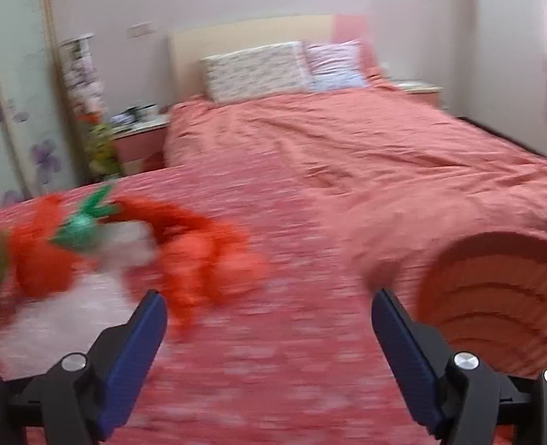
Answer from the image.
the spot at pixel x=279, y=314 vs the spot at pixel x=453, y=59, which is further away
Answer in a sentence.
That would be the spot at pixel x=453, y=59.
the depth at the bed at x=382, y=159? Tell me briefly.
Roughly 115.1 centimeters.
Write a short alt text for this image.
A robot gripper's view of a bedroom, with crumpled plastic items in front of a bed.
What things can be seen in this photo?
Bed, pillows, bedside tables, crumpled bags, round container, gripper fingers
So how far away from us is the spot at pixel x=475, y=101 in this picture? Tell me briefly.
Approximately 265.3 centimeters.
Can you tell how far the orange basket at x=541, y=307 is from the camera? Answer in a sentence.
I'd say 31.8 centimeters.
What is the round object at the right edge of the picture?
An orange-brown basket or bowl
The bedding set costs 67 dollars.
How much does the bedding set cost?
The bedding set costs 67 dollars.
